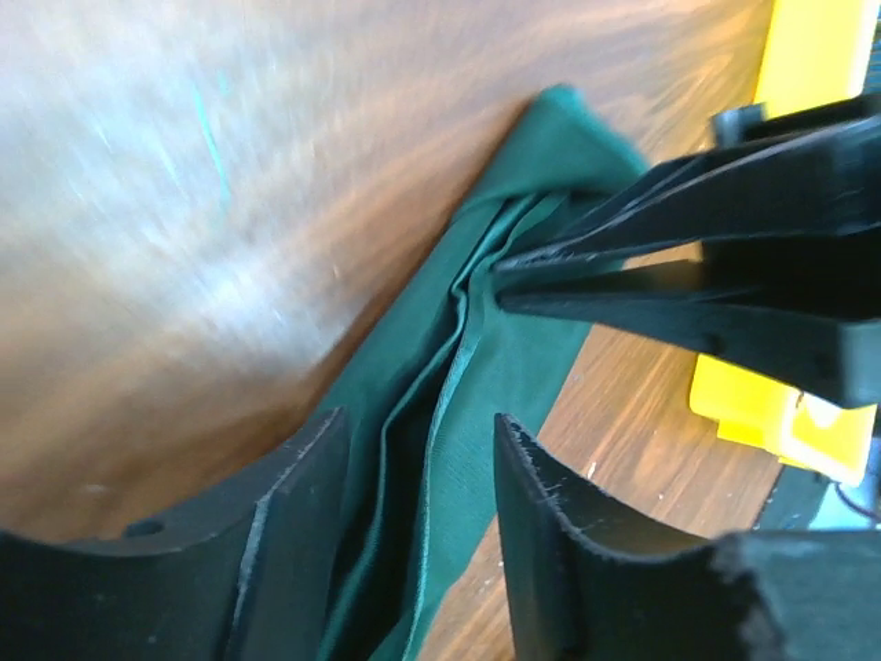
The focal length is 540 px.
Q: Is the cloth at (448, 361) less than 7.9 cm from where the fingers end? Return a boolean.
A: True
